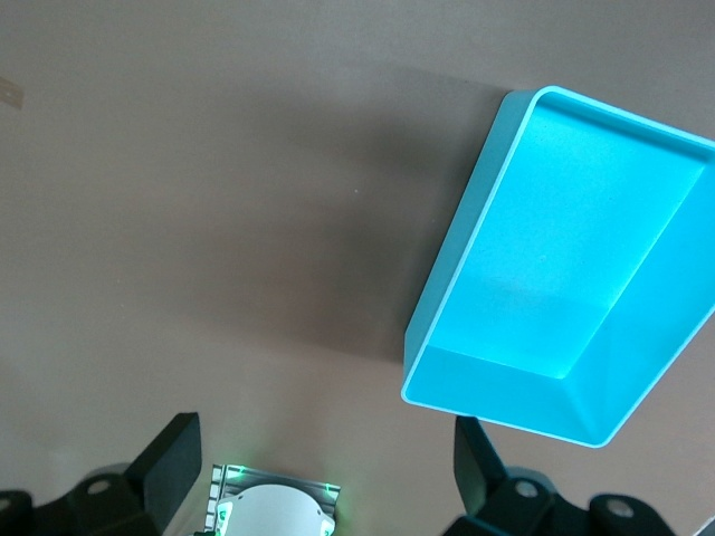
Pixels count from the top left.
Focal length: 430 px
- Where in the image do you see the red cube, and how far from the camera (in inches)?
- The camera can't see the red cube from here.
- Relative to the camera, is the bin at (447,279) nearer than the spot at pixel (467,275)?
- yes
